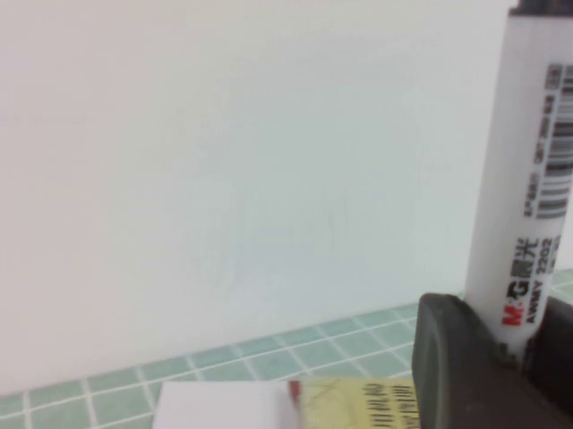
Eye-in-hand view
Q1. Of the spot at column 317, row 248 and the spot at column 509, row 399, which lies nearer to the camera?
A1. Looks like the spot at column 509, row 399.

Q2. The spot at column 336, row 341 to the spot at column 509, row 399, how far?
A2. Best guess: 52.4cm.

Q3. Camera distance of the spot at column 45, row 283?
A3. Around 47.2cm.

Q4. Give me the range from the camera to the spot at column 172, row 279.
A4. 52.2cm or so.

Q5. Find the distance between the spot at column 317, row 248 and the spot at column 101, row 158.
A5. Estimated: 24.0cm.

Q6. Say the depth of the spot at column 336, row 341.
A6. Close to 58.4cm.

Q7. ok so the spot at column 101, row 158 and the spot at column 393, row 63, which one is further away from the camera in this shot
A7. The spot at column 393, row 63 is the more distant one.

